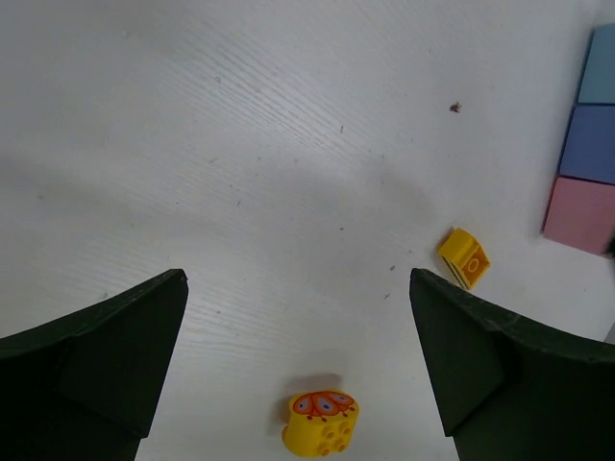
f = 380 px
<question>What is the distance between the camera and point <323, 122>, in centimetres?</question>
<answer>25.1 cm</answer>
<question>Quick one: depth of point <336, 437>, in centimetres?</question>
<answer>29.8 cm</answer>
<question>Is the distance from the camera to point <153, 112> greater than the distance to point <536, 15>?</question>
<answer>no</answer>
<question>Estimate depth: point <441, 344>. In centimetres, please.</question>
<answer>11.5 cm</answer>
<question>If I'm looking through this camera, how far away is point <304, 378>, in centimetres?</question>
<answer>31.5 cm</answer>
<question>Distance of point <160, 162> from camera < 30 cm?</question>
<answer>yes</answer>
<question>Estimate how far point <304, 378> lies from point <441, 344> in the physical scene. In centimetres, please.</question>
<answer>22.2 cm</answer>
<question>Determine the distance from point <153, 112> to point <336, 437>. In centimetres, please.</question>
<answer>26.9 cm</answer>
